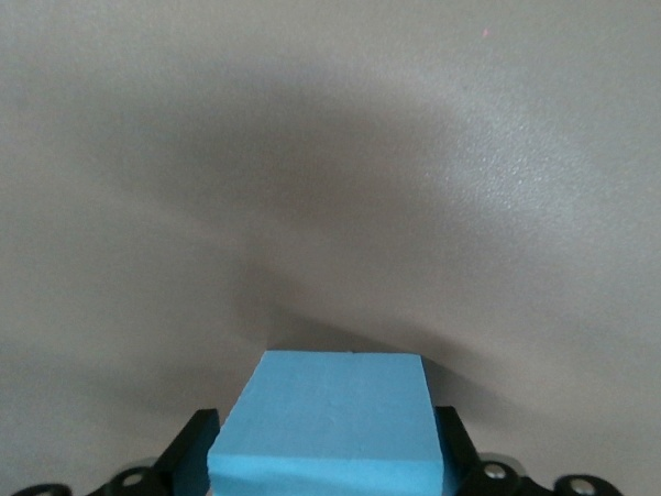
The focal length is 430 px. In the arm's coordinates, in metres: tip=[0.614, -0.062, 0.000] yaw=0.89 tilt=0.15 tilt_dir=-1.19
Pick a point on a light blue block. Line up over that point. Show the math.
Light blue block: at (326, 442)
Where the gripper would land: (328, 413)
Offset right in the picture: about 0.007 m
Offset up in the picture: about 0.026 m (as if seen from straight overhead; perspective puts the point's pixel below the landing spot)
Picture right, in the arm's axes = (cos(yaw), sin(yaw)) = (cos(0.89), sin(0.89)) = (0.629, 0.777)
Picture up, in the arm's axes = (-sin(yaw), cos(yaw)) = (-0.777, 0.629)
Move = offset right * picture right + offset up * picture up = 0.007 * (0.629, 0.777) + 0.026 * (-0.777, 0.629) = (-0.016, 0.022) m
New position = tip + move = (0.614, -0.062) + (-0.016, 0.022) = (0.598, -0.040) m
Length of the move = sqrt((-0.016)^2 + 0.022^2) = 0.027 m
Lined up already (within 0.02 m)? 0.027 >= 0.02, so no
